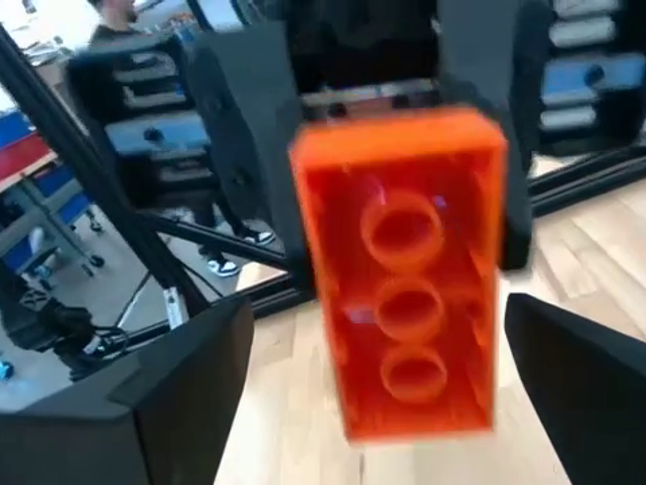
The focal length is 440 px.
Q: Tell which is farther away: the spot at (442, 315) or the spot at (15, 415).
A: spot at (442, 315)
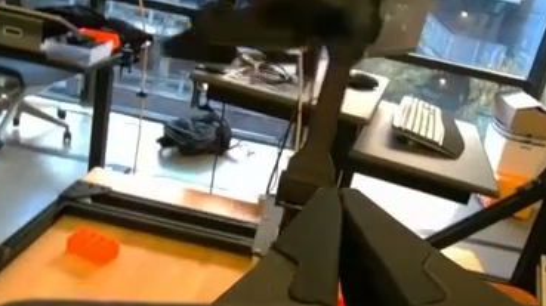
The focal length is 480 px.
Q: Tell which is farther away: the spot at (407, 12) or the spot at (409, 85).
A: spot at (409, 85)
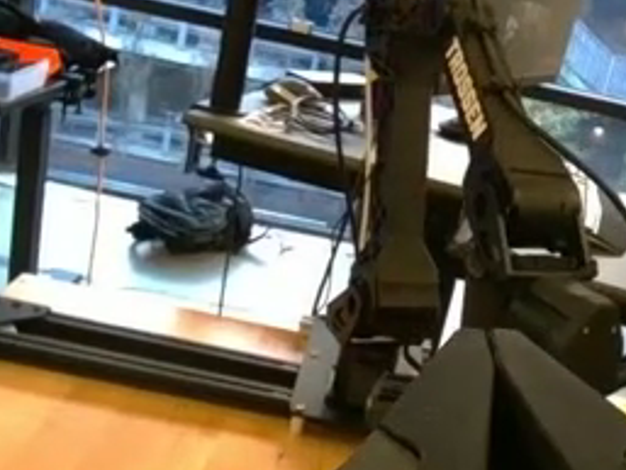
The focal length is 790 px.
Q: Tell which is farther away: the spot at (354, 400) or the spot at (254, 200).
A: spot at (254, 200)
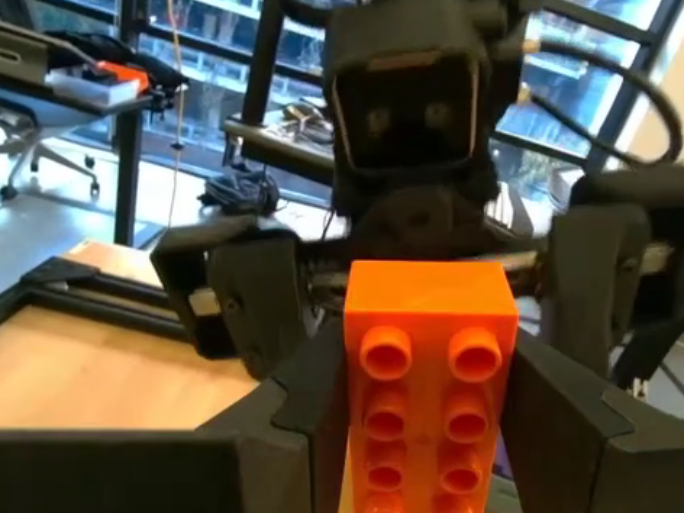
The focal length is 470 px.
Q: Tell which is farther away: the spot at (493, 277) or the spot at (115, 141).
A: spot at (115, 141)
